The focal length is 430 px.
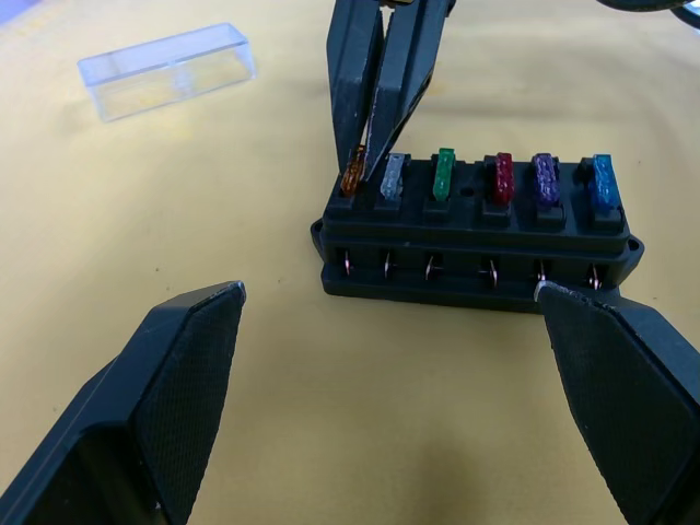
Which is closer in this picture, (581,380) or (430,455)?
(581,380)

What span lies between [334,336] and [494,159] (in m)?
0.08

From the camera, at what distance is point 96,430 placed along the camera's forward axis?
0.05 meters

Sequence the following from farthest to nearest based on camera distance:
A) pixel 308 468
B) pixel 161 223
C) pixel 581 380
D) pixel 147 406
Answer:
pixel 161 223 > pixel 308 468 > pixel 581 380 > pixel 147 406

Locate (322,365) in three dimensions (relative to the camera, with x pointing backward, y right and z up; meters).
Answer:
(-0.135, -0.008, -0.031)

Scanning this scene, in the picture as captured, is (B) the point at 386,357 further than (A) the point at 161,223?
No

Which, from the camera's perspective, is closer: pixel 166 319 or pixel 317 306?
pixel 166 319

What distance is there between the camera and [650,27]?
272 mm

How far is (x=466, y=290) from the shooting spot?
0.465 feet

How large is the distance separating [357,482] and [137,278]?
0.369ft

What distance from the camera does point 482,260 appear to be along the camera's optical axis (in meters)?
0.14

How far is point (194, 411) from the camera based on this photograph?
7.2 cm

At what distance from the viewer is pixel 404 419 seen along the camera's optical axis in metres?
0.12

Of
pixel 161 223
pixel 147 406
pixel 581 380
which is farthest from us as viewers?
pixel 161 223

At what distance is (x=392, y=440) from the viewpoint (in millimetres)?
117

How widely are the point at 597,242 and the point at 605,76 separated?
0.549 ft

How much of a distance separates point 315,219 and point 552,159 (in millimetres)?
91

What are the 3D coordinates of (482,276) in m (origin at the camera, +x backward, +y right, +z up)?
(-0.142, 0.044, -0.003)

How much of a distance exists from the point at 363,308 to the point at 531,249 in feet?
0.19

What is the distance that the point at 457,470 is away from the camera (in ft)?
0.36

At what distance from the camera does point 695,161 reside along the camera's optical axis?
0.617ft

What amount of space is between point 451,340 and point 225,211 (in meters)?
0.11

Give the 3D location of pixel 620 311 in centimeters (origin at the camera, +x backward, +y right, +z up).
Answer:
(-7.4, 4.7, -0.8)
